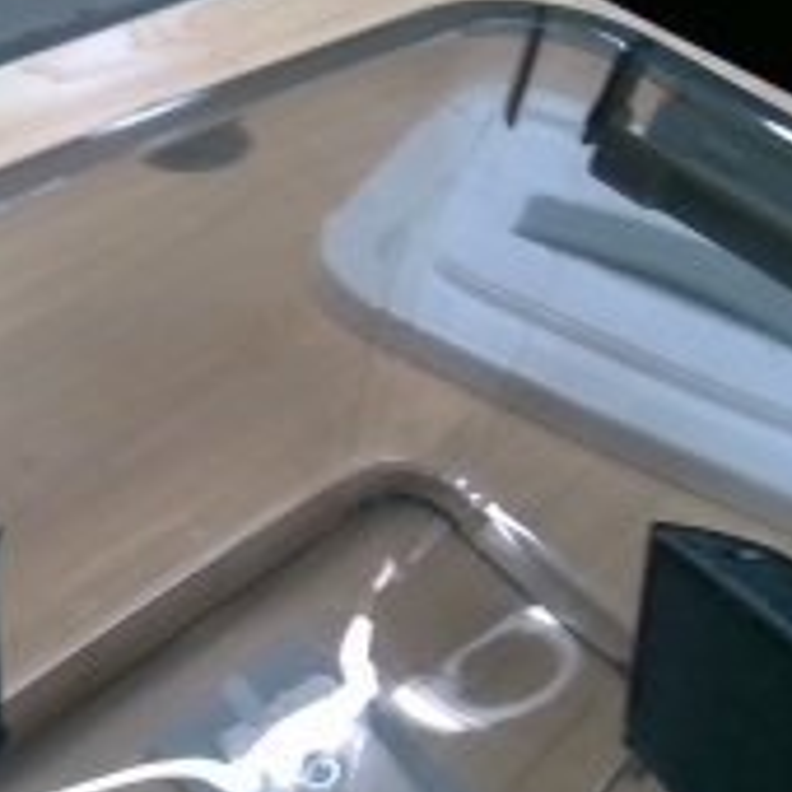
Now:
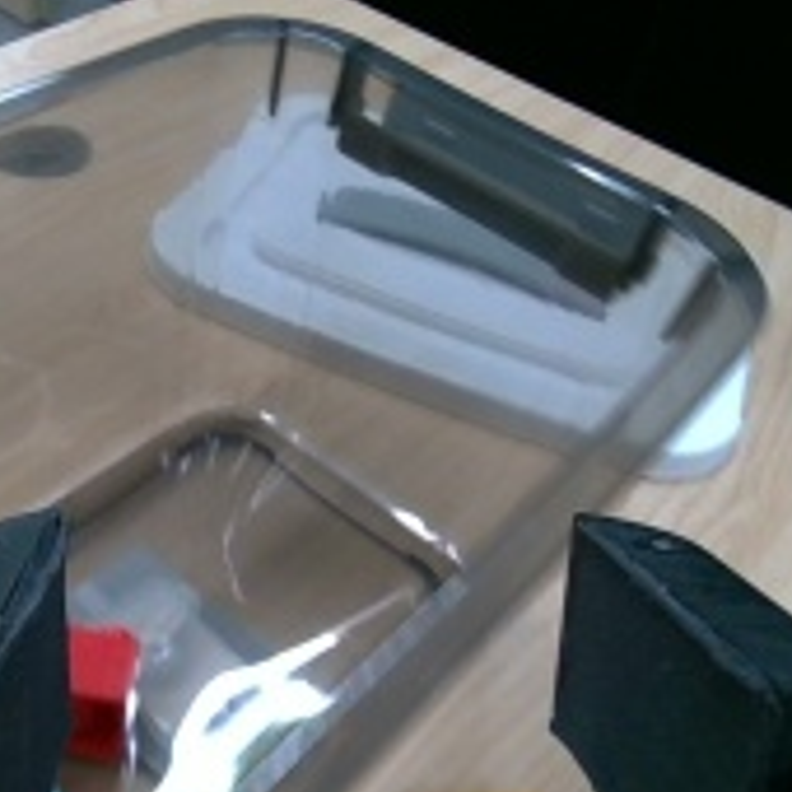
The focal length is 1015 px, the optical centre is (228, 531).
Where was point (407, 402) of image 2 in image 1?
[614, 462]
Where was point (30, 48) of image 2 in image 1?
[184, 17]
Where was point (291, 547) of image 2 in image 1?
[477, 641]
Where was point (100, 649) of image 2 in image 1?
hidden
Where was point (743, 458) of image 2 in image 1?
out of view
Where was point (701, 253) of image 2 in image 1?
out of view
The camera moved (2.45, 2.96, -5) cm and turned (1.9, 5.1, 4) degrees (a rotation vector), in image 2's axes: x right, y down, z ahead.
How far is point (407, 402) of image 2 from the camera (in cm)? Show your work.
In image 1: (614, 462)
Lens distortion: small
Without the rotation = (614, 462) rotated by (-1.9, -5.1, -4) degrees = (509, 474)
Disparity in x = 509 − 407 = 102 px
Pixels from centre = 509 − 228 = 281 px
Depth = (focal length × move right − pixels from centre × move ahead) / disparity = (1015 × 2.45 − 281 × (-5)) / 102 = (2486.75 − (-1405)) / 102 = 3891.75 / 102 = 38.2 cm
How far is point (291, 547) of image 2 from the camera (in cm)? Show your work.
In image 1: (477, 641)
Lens distortion: small
Without the rotation = (477, 641) rotated by (-1.9, -5.1, -4) degrees = (392, 659)
Disparity in y = 659 − 547 = 112 px
Pixels from centre = 659 − 531 = 128 px
Depth = (focal length × move down − pixels from centre × move ahead) / disparity = (1015 × 2.96 − 128 × (-5)) / 112 = (3004.4 − (-640)) / 112 = 3644.4 / 112 = 32.5 cm
